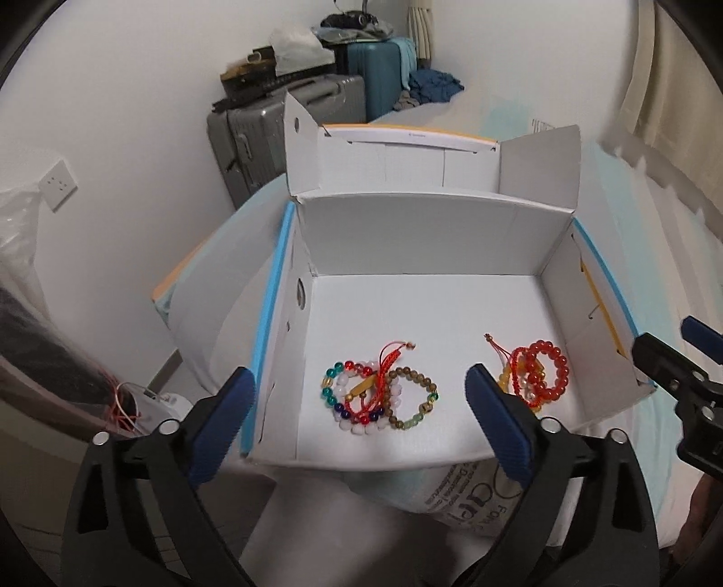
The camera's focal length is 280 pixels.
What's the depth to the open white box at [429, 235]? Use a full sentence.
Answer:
Relative to the camera, the open white box at [429, 235] sits at a depth of 30.1cm.
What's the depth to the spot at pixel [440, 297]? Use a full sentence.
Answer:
Relative to the camera, the spot at pixel [440, 297] sits at a depth of 33.2cm.
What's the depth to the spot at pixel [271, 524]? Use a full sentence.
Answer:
Relative to the camera, the spot at pixel [271, 524] sits at a depth of 59.0cm.
